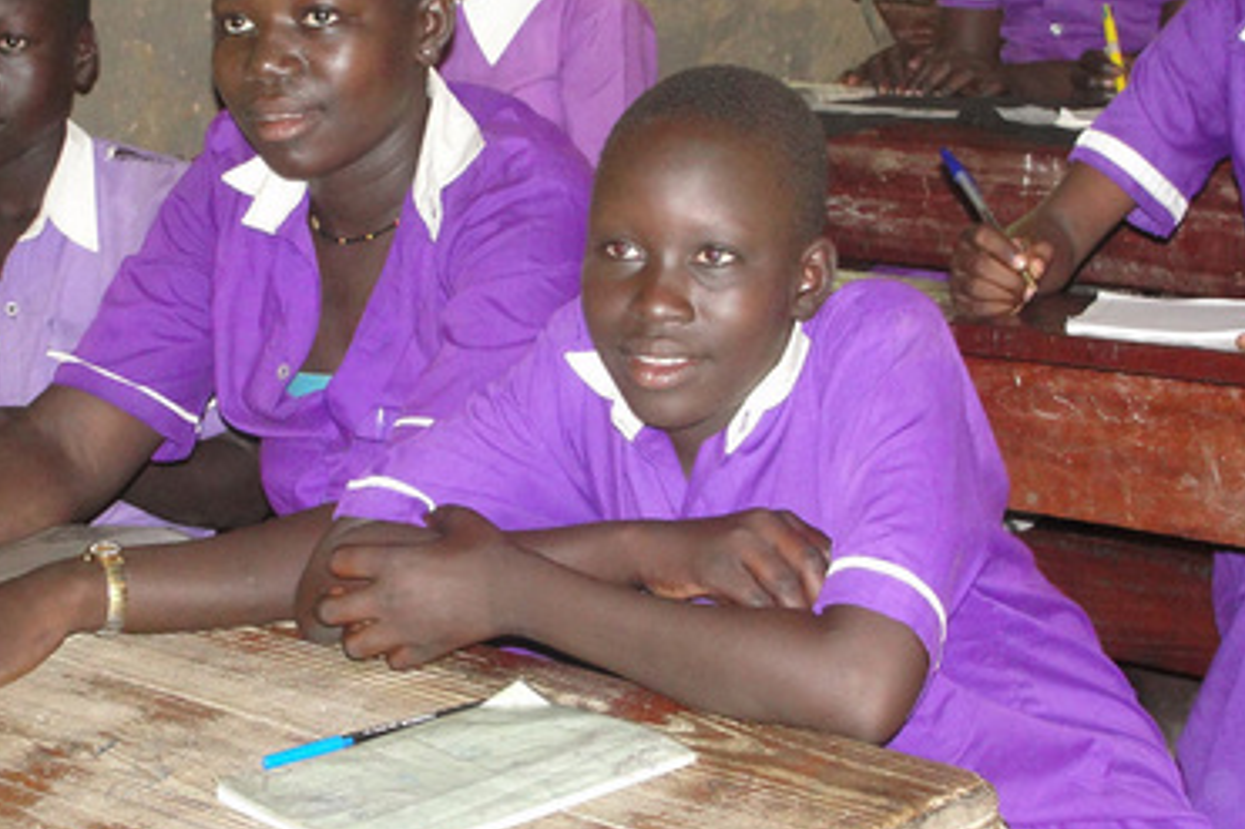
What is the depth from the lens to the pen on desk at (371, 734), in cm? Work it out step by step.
Edge pixels: (260, 765), (481, 702)
True span across the line of sight ≈ 16.8 cm
Span in pixels = √((481 - 260)² + (765 - 702)²) = 230 px
Focal length ≈ 2140 px
Distance = focal length · true span / span in pixels = 2140 · 16.8 / 230 = 156.3 cm
